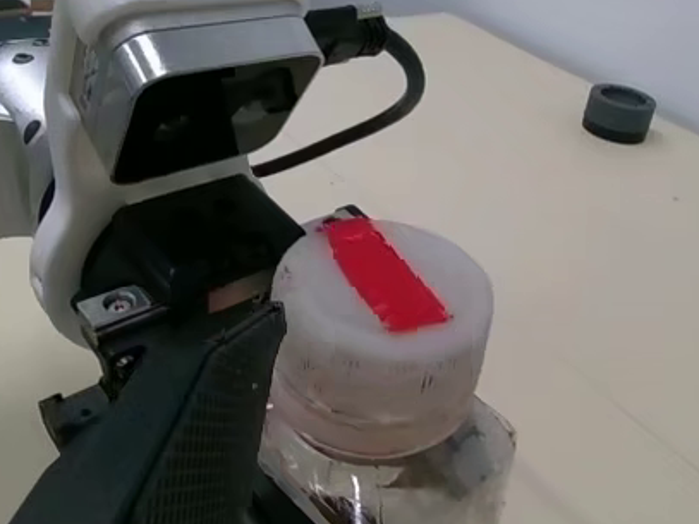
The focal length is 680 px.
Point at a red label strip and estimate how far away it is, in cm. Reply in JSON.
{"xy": [404, 303], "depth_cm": 12.6}
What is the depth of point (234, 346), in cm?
8.3
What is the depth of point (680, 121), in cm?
73.3
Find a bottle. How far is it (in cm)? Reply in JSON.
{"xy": [382, 440], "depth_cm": 12.7}
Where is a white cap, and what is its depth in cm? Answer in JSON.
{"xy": [370, 389], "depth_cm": 11.9}
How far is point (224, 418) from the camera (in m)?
0.08
